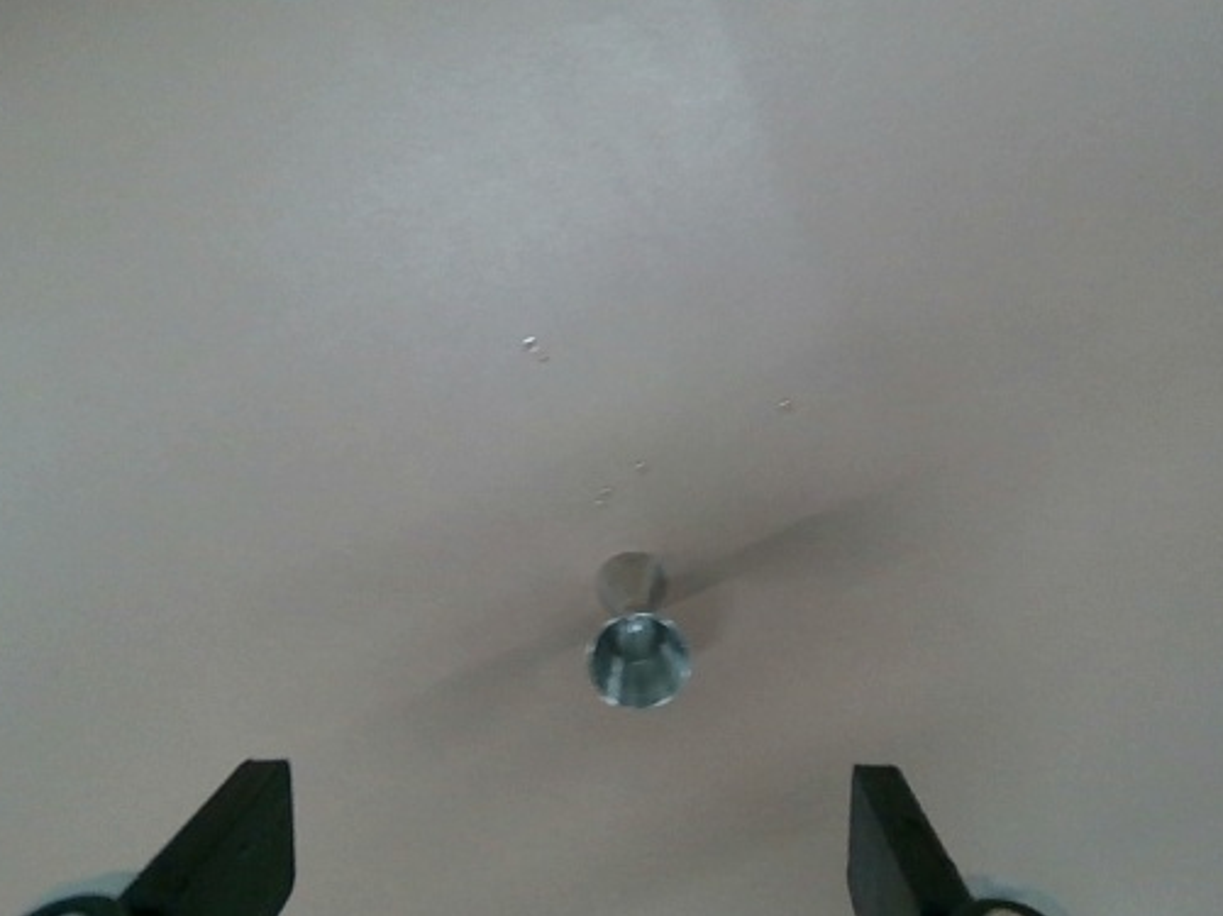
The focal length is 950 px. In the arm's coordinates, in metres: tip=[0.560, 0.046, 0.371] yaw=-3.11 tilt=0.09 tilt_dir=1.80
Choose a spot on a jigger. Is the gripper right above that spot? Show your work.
Jigger: at (643, 658)
Going straight down, the gripper lands at: (605, 415)
Gap right in the picture: about 0.017 m
Gap up in the picture: about -0.099 m
Picture right, in the arm's axes = (cos(yaw), sin(yaw)) = (cos(-3.11), sin(-3.11)) = (-1.000, -0.032)
Picture up, in the arm's axes = (-sin(yaw), cos(yaw)) = (0.032, -1.000)
Move = gap right * picture right + gap up * picture up = 0.017 * (-1.000, -0.032) + (-0.099) * (0.032, -1.000) = (-0.020, 0.098) m
New position = tip + move = (0.560, 0.046) + (-0.020, 0.098) = (0.540, 0.144) m
Distance to move = sqrt((-0.020)^2 + 0.098^2) = 0.100 m
Lined up (within 0.02 m)? 0.100 >= 0.02, so no
